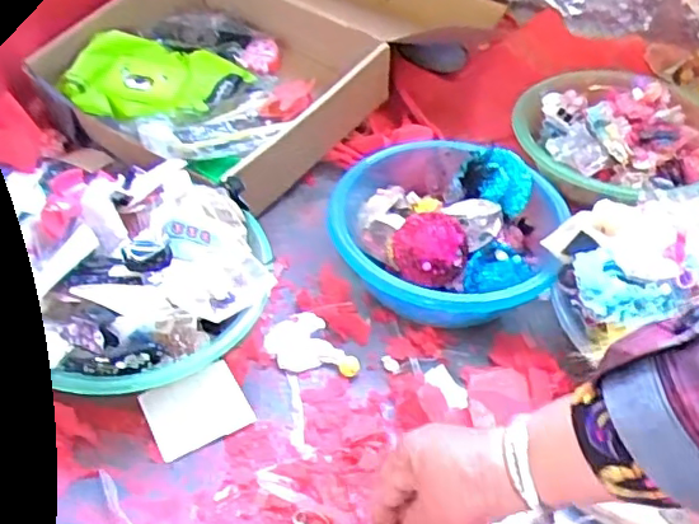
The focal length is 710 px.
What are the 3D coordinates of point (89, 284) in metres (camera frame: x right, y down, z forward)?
(-0.207, 0.018, 0.565)

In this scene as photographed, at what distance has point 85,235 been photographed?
22.32 inches

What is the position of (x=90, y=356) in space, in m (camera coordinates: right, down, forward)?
(-0.196, 0.072, 0.538)

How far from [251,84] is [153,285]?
0.384m

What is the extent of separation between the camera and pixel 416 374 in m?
0.615

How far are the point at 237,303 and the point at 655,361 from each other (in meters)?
0.340

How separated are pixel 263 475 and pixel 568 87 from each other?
576 mm

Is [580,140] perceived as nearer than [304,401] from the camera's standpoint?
No

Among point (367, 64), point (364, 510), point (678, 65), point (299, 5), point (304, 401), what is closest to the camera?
point (364, 510)

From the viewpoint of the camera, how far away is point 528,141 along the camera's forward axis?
800mm

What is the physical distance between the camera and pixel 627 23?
1.070 m

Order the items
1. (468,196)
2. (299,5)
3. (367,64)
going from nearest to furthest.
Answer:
(468,196) → (367,64) → (299,5)

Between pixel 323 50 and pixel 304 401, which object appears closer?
pixel 304 401

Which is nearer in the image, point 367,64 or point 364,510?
point 364,510

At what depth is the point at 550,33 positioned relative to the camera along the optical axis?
1.062 metres

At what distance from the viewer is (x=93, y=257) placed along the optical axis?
22.25 inches

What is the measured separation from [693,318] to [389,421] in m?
0.317

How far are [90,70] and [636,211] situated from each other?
0.645 meters

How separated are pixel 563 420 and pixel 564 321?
269 millimetres

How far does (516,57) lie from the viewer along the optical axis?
1008 millimetres

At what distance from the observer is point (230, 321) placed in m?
0.575

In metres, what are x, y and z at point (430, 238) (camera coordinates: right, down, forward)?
(0.073, -0.021, 0.638)

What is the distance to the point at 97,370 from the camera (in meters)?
0.540
